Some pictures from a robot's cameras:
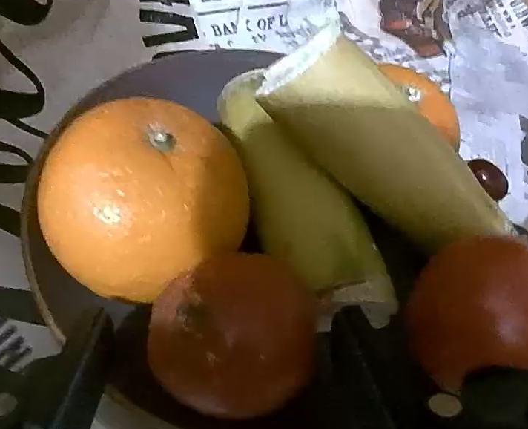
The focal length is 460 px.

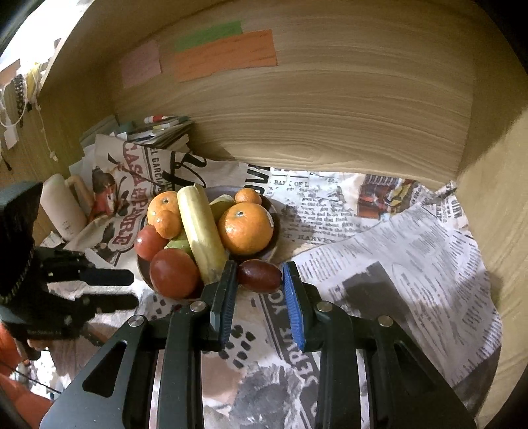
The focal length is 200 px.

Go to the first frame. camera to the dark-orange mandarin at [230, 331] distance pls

Estimated at 4.0 inches.

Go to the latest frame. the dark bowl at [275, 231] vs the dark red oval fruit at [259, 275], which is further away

The dark bowl, it's more distant.

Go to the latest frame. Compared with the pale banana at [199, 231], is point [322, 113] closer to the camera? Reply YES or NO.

NO

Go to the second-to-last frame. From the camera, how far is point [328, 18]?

The camera is 13.2 inches from point [328, 18].

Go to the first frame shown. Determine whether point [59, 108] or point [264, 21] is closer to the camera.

Point [59, 108] is closest.

